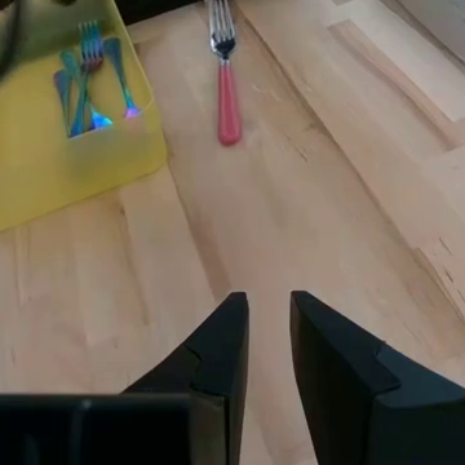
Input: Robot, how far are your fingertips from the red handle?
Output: 31cm
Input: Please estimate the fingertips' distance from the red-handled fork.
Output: 42cm
